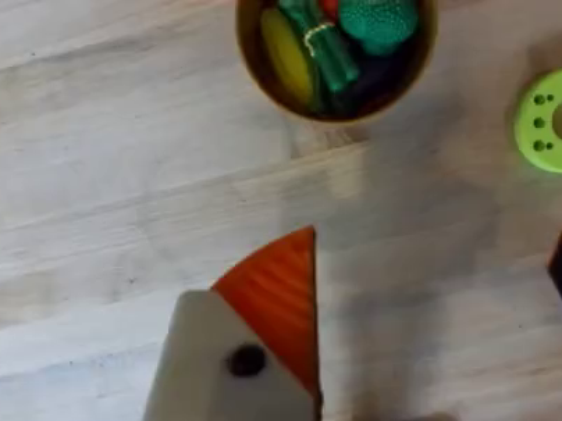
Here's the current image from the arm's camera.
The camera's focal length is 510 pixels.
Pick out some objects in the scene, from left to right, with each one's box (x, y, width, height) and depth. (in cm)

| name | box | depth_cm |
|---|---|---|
| brown bowl | [236, 0, 202, 125] | 40.2 |
| lime green plastic disc | [260, 7, 54, 100] | 40.6 |
| teal textured toy | [278, 0, 82, 93] | 39.3 |

